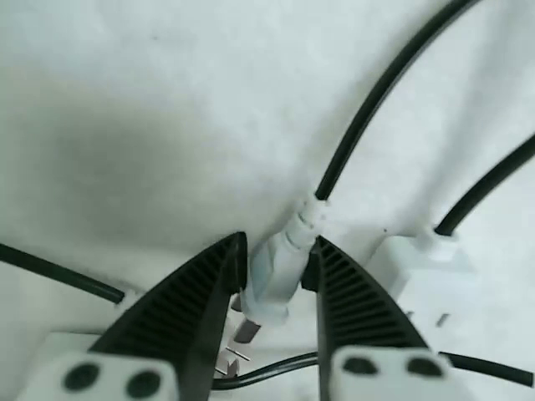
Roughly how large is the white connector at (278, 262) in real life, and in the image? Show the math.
Physical span ≈ 4.1 cm
Edges: (255, 321), (303, 201)
Span in pixels = √((303 - 255)² + (321 - 201)²) = 129 px
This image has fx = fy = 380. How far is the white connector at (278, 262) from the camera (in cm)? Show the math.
Depth = focal length · physical span / span in pixels = 380 · 4.1 / 129 = 12.1 cm
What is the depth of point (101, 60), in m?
0.09
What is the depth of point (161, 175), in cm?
10.4
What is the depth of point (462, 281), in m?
0.11
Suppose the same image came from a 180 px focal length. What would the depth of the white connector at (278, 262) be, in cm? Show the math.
Depth = focal length · physical span / span in pixels = 180 · 4.1 / 129 = 5.7 cm
